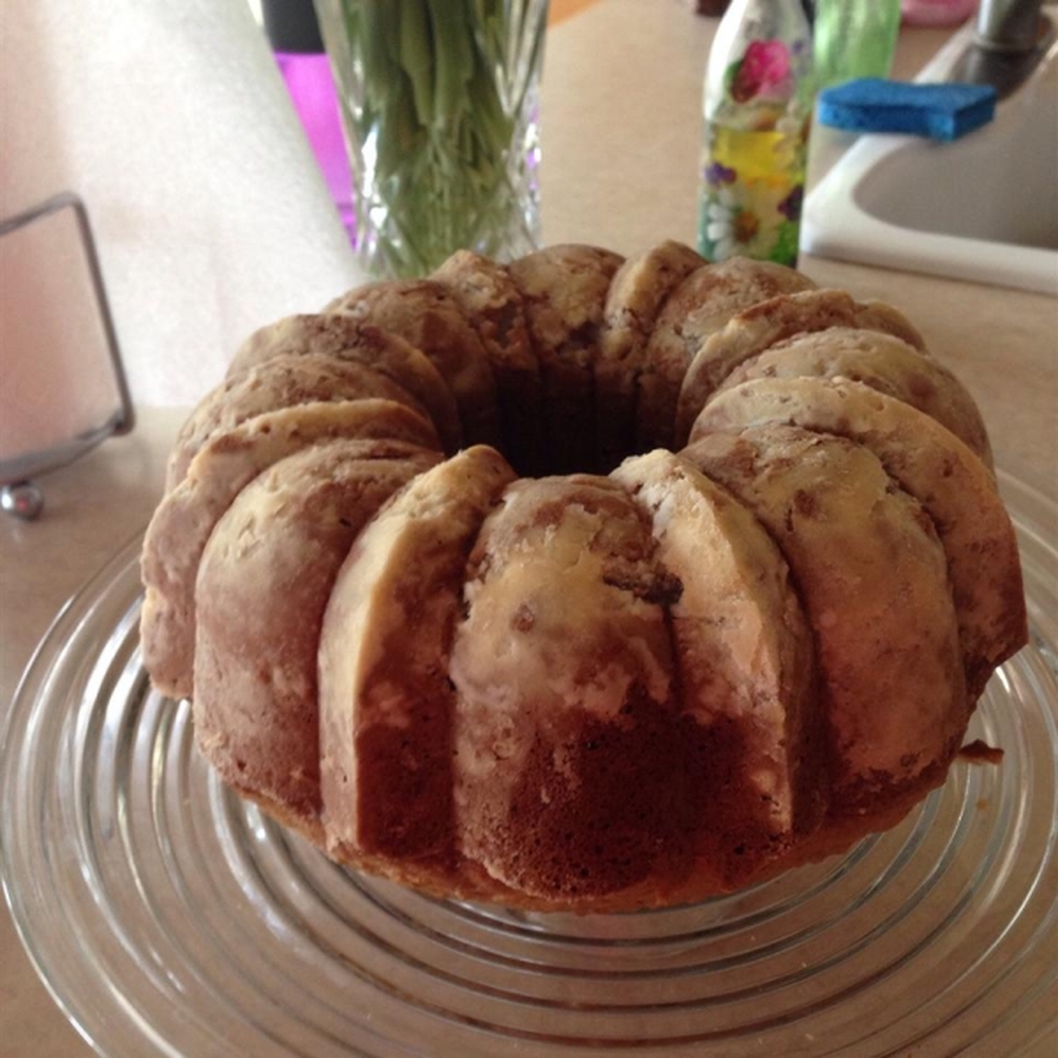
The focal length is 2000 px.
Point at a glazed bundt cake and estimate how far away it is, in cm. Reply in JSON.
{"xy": [586, 573], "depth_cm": 64.4}
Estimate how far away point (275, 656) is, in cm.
66.6
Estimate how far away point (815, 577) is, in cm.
65.6
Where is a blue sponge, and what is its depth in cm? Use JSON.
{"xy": [907, 108], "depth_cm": 113.9}
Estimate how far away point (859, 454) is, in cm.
67.4
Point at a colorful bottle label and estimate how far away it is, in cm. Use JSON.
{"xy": [755, 161], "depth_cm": 95.7}
